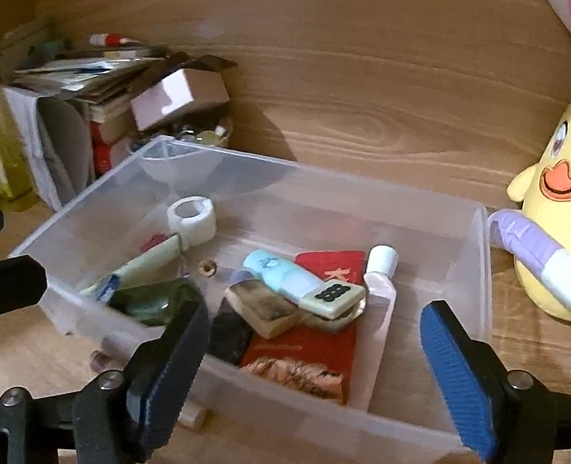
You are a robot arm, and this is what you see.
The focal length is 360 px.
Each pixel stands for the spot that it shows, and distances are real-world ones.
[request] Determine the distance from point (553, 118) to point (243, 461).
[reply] approximately 35.2 cm
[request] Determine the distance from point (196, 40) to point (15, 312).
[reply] approximately 31.5 cm
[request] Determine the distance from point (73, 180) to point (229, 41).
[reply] approximately 21.1 cm
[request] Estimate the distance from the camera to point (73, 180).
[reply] approximately 32.4 cm
